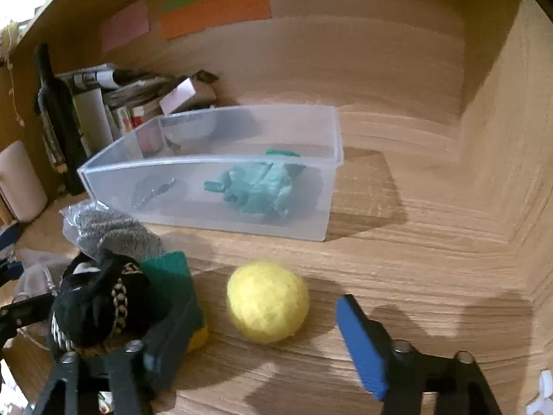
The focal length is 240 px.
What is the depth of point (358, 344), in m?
0.082
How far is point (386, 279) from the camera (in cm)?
16.1
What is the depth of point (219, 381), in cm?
12.0
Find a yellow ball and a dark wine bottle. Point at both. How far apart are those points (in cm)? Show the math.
Yellow ball: pixel (267, 297), depth ≈ 11.9 cm
Dark wine bottle: pixel (74, 142), depth ≈ 27.4 cm
Gap across the image ≈ 37.2 cm
Depth gap = 27.4 - 11.9 = 15.5 cm
Total distance = √(gap across the image² + depth gap²) = √(37.2² + 15.5²) = 40.3 cm
